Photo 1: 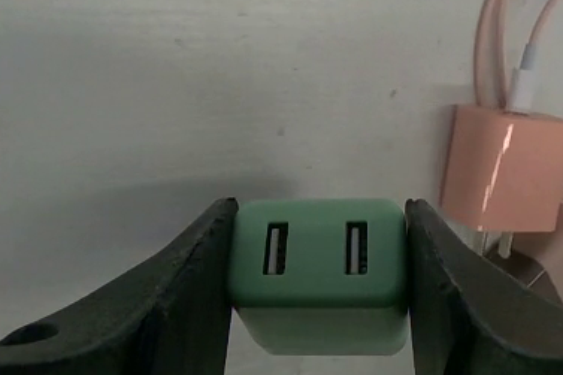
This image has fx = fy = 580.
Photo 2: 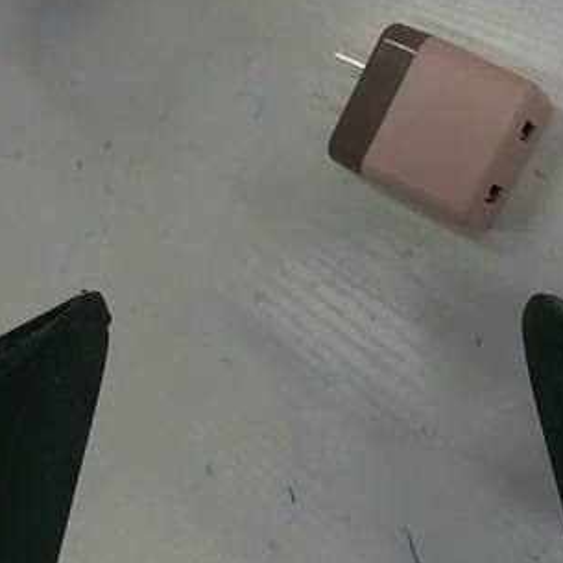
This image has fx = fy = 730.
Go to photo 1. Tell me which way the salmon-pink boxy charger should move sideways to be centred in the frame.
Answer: left
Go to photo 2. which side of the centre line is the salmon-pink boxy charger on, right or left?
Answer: right
